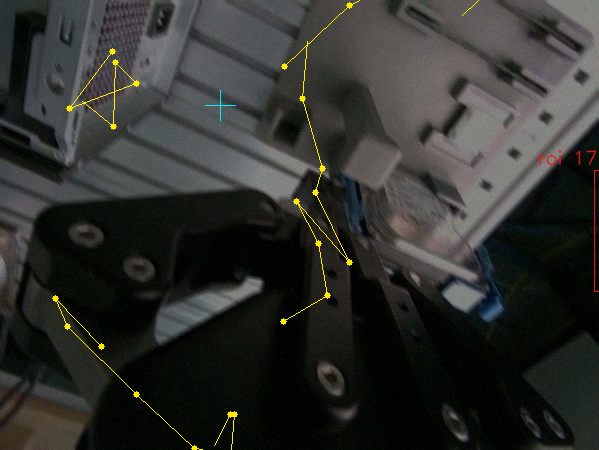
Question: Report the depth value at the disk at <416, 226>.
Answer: It's roughly 268 mm from the lens.

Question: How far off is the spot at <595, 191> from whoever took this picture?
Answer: Maybe 1218 mm.

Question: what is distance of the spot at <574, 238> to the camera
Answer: About 1331 mm from the camera.

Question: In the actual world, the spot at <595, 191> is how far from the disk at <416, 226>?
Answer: approx 1316 mm

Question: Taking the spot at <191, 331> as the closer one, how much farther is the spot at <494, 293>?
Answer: The spot at <494, 293> sits 187 mm further back.

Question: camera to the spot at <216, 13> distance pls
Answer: 308 mm, roughly.

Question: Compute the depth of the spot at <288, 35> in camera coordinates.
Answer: It's roughly 314 mm from the lens.

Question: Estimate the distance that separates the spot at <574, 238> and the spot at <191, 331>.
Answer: ~1627 mm

